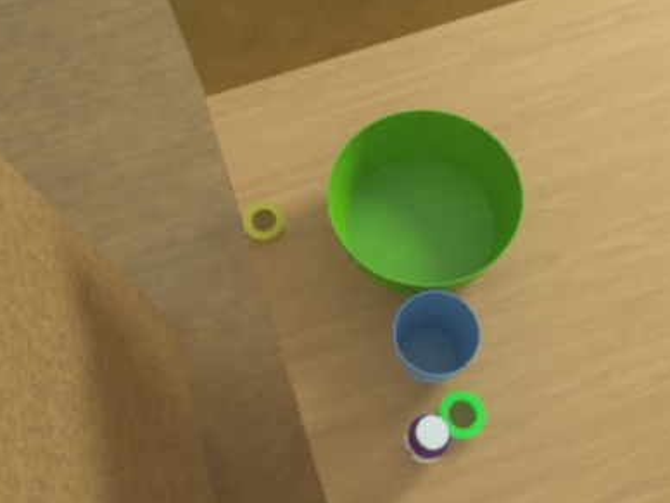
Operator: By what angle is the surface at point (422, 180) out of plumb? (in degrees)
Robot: 90 deg.
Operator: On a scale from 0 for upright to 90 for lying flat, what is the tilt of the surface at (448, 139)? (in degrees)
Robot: 10 deg.
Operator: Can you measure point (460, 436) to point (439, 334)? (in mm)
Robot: 121 mm.
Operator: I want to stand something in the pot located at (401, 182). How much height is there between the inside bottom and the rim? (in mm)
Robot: 95 mm.
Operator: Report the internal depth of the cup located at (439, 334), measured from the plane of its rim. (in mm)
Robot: 110 mm.
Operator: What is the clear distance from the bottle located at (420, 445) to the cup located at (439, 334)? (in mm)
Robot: 37 mm.
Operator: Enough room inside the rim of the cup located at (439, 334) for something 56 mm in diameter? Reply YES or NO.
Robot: YES.
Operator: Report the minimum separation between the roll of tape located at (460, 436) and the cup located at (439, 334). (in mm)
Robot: 16 mm.
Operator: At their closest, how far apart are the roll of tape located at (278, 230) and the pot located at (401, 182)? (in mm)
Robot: 71 mm.
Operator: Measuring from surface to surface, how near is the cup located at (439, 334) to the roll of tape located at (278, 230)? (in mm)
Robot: 200 mm.
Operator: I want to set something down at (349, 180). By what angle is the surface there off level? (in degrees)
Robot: 78 deg.
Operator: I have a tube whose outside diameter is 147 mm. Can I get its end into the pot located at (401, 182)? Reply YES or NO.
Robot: YES.
